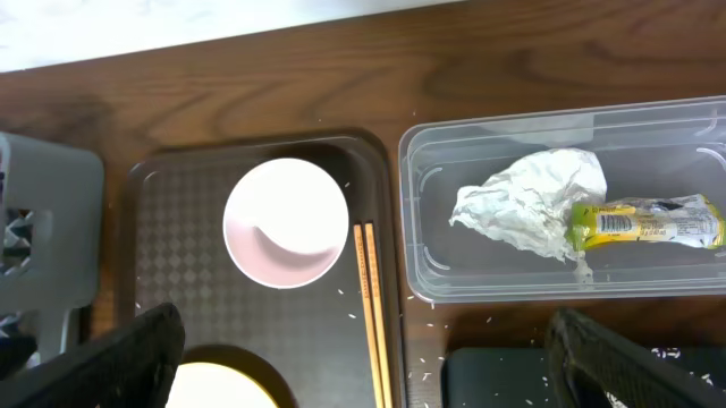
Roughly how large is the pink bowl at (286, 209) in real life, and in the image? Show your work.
Physical size ~ 12.1 cm
Edges: (239, 269), (330, 178)
Size in the image = sqrt((330 - 239)**2 + (269 - 178)**2) = 129 px
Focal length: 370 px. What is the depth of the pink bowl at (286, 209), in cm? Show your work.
Distance = focal length * physical size / size in the image = 370 * 12.1 / 129 = 34.7 cm
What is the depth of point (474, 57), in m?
0.385
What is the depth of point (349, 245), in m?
0.375
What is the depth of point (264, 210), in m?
0.372
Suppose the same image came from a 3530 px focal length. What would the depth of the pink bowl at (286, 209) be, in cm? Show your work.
Distance = focal length * physical size / size in the image = 3530 * 12.1 / 129 = 331.1 cm
